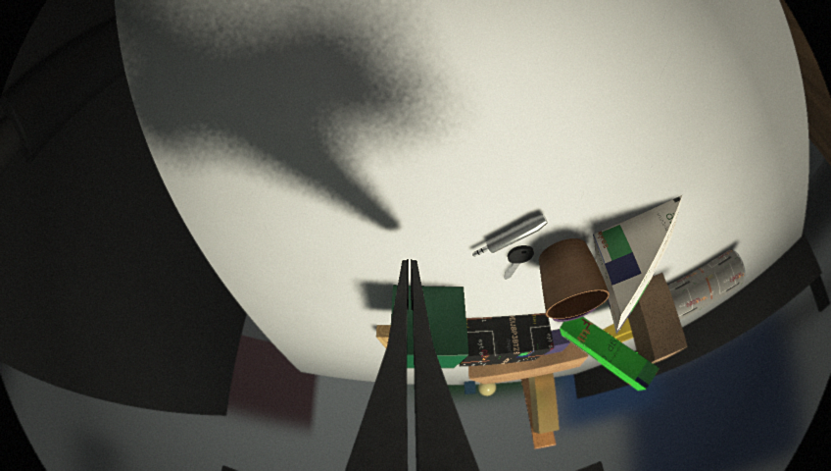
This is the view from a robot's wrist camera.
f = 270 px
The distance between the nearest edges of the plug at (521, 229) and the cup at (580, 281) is 3.3 cm.
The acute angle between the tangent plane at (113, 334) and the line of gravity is 0°.
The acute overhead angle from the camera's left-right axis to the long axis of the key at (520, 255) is 87°.
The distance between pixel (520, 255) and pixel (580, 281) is 4.9 cm.
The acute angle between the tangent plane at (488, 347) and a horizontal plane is 90°.
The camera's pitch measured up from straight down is 53°.
